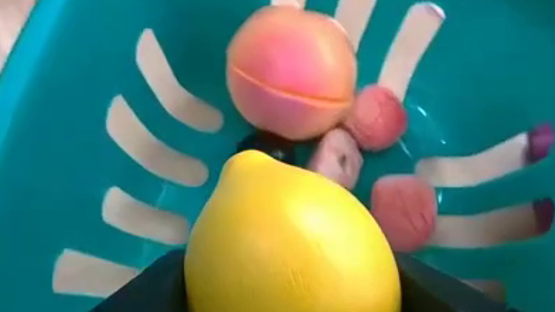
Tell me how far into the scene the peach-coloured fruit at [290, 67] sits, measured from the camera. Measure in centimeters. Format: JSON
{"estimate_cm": 16.8}
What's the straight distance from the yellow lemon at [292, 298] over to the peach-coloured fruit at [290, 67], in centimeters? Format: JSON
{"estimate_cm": 10.8}
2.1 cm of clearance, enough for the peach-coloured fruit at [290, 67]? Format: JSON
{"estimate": false}
